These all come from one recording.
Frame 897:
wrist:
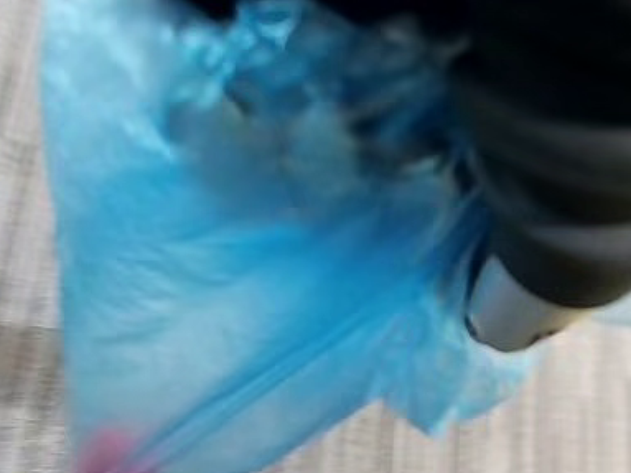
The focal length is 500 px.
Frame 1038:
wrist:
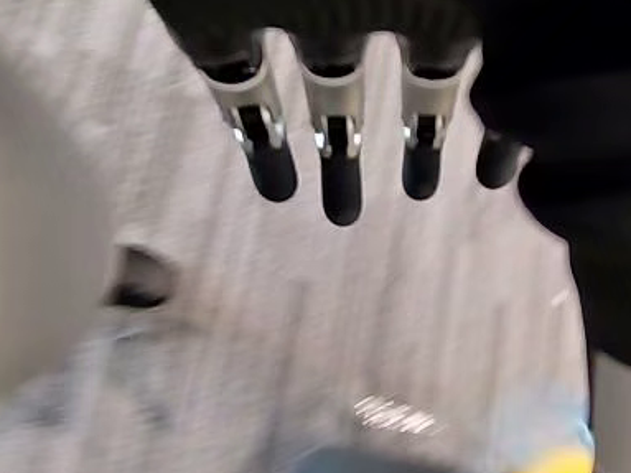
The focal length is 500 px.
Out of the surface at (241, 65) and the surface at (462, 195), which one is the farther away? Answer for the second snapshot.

the surface at (462, 195)

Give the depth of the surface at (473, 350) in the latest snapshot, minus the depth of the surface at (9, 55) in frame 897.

88 millimetres

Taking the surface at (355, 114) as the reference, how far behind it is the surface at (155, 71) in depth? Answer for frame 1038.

approx. 460 millimetres

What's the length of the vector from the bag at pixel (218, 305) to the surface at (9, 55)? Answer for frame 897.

approx. 534 millimetres

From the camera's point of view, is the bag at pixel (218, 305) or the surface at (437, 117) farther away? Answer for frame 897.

the bag at pixel (218, 305)

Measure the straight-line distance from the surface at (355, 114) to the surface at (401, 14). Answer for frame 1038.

approx. 85 millimetres

